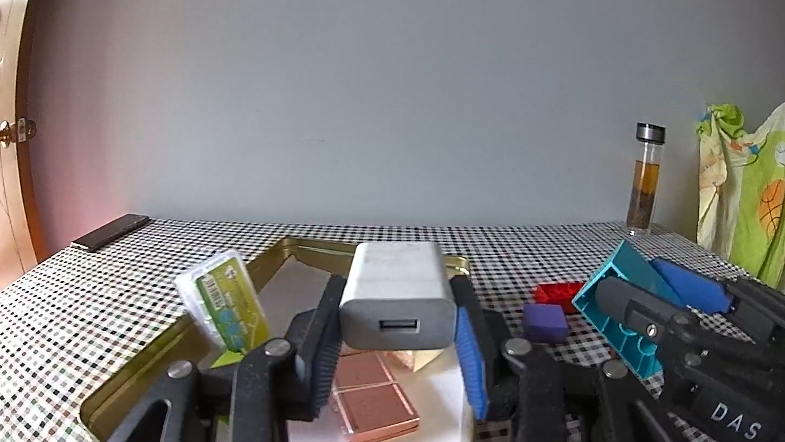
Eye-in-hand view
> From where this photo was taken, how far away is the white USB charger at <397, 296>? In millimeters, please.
approx. 99mm
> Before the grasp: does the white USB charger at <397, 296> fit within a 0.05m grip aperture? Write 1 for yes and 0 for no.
1
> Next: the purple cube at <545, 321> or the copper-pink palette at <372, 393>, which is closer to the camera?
the copper-pink palette
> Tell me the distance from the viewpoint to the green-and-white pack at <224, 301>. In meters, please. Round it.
approx. 0.20m
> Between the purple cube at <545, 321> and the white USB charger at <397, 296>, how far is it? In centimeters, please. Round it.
approx. 22cm
